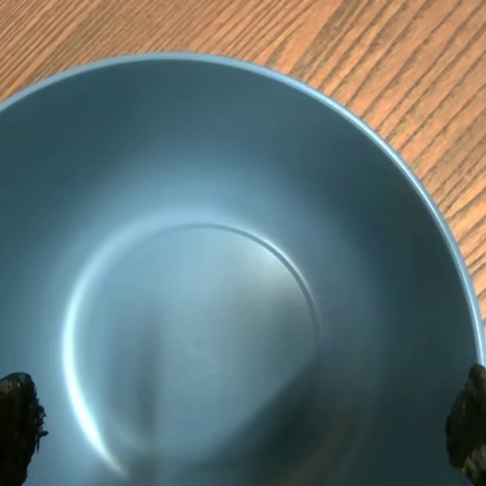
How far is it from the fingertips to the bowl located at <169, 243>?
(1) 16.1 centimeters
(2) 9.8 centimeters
2
